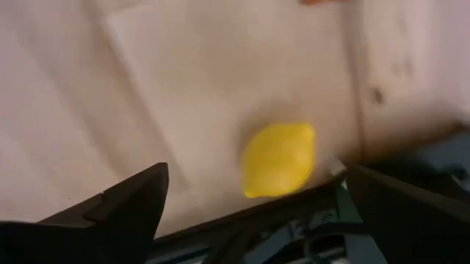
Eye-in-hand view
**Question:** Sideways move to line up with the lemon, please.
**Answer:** 0.8 in right.

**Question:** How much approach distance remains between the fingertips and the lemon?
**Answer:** About 1.8 in.

